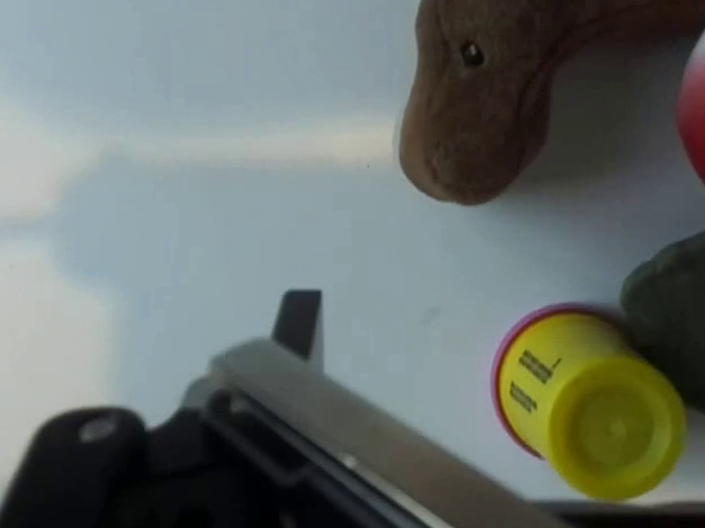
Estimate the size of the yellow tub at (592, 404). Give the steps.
Physical size: about 6.6 cm
Opposite edges: (512, 329), (660, 482)
Apparent size = sqrt((660 - 512)^2 + (482 - 329)^2) = 213 px
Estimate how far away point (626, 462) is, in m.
0.219
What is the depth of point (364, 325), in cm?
27.0
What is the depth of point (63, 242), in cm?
26.9
